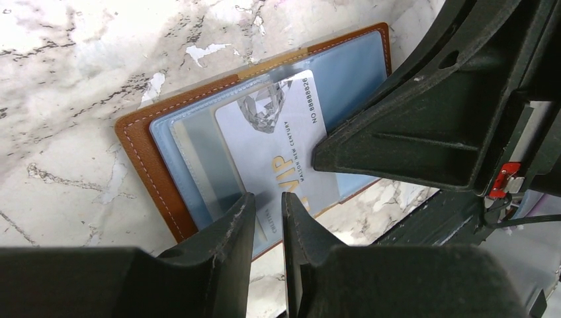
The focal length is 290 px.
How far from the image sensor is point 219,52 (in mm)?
132

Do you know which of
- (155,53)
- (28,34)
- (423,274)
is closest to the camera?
(423,274)

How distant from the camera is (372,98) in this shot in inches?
6.00

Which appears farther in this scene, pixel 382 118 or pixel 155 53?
pixel 382 118

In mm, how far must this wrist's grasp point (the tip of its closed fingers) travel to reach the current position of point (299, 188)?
24

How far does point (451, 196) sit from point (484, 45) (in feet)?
0.710

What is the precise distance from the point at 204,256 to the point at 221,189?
0.071 metres

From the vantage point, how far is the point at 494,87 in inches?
4.83

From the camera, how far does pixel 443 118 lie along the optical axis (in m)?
0.140

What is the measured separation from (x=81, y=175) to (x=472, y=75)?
173mm

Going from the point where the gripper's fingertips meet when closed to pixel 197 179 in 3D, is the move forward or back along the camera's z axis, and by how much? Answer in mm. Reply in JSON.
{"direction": "back", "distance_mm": 19}

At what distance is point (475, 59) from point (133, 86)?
14.2 centimetres

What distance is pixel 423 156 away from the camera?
0.152m

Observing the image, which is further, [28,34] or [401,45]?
[401,45]

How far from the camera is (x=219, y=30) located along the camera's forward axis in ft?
0.424

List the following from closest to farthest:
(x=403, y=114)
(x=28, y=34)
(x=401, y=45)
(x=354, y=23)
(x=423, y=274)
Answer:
(x=423, y=274) → (x=28, y=34) → (x=403, y=114) → (x=354, y=23) → (x=401, y=45)

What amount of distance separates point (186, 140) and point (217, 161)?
0.018 meters

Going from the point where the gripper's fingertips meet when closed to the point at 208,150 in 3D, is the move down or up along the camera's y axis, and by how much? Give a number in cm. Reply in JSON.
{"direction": "up", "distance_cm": 2.4}

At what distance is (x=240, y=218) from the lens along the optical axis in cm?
10.8

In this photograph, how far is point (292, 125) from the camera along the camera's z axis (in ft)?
0.498

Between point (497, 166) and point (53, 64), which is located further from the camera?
point (497, 166)

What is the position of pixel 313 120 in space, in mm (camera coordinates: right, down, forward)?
(17, -23, 158)

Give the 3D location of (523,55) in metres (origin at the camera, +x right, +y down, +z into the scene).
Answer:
(0.095, -0.042, 0.112)

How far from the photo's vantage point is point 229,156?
137 mm

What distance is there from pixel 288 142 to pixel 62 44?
0.334ft

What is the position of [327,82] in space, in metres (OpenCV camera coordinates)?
(0.025, -0.044, 0.158)

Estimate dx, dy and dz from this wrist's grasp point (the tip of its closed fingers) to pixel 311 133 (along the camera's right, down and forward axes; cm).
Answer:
(2.3, -3.5, 1.0)
